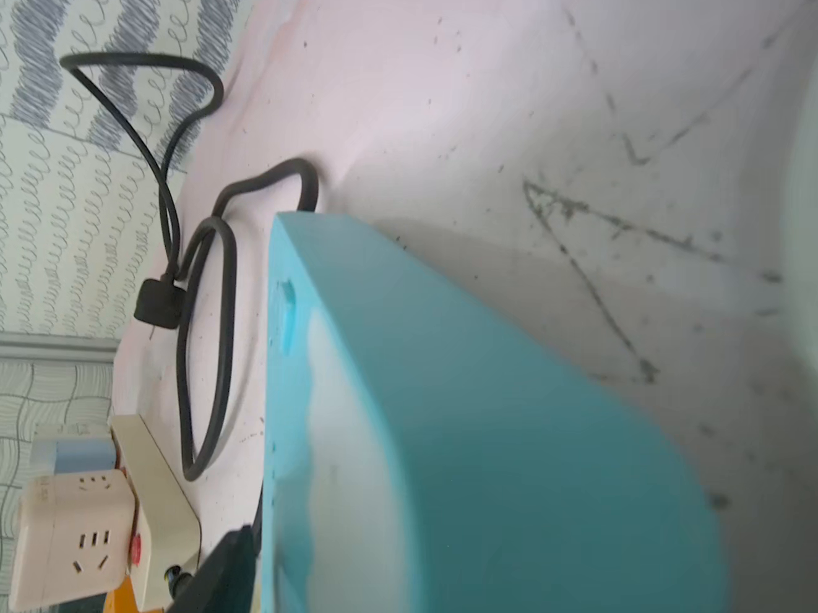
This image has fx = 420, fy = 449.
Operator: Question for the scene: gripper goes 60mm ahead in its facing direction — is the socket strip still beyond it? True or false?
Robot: true
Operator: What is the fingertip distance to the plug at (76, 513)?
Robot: 239mm
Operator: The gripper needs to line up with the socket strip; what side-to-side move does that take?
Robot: 115mm to the left
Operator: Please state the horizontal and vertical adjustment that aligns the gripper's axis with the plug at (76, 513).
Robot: 171mm to the left / 125mm down
